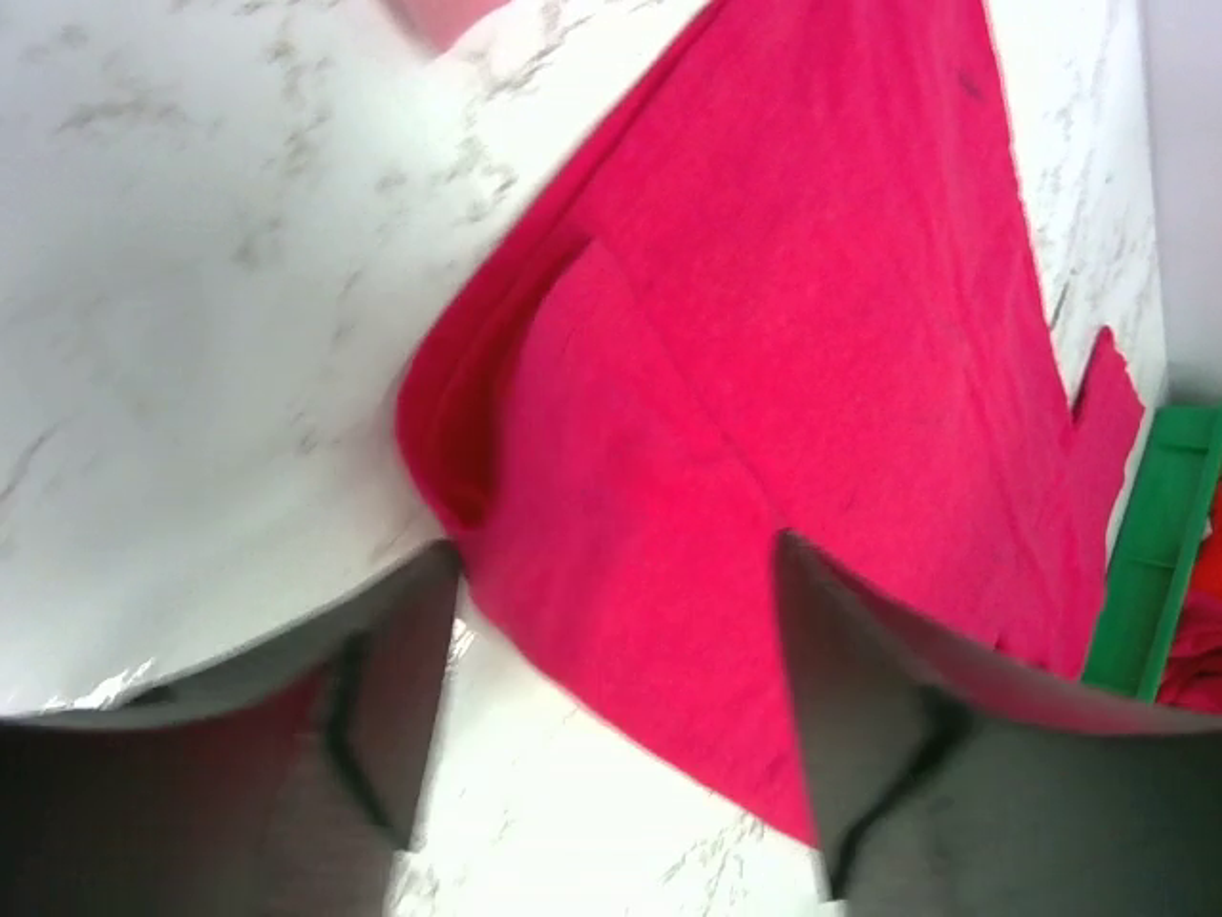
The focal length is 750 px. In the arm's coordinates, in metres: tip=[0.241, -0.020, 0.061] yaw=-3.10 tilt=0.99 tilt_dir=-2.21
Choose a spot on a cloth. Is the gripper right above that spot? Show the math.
Cloth: at (760, 319)
Spot straight below the gripper: (474, 512)
Error right in the image ≈ 0.115 m
Error up in the image ≈ 0.047 m
Image right, in the arm's axes = (cos(yaw), sin(yaw)) = (cos(-3.10), sin(-3.10)) = (-0.999, -0.042)
Image up, in the arm's axes = (-sin(yaw), cos(yaw)) = (0.042, -0.999)
Move = error right × image right + error up × image up = 0.115 × (-0.999, -0.042) + 0.047 × (0.042, -0.999) = (-0.113, -0.052) m
Target = tip + move = (0.241, -0.020) + (-0.113, -0.052) = (0.128, -0.072) m
Distance to move = √((-0.113)² + (-0.052)²) = 0.124 m
Lined up (within 0.02 m)? 0.124 ≥ 0.02, so no
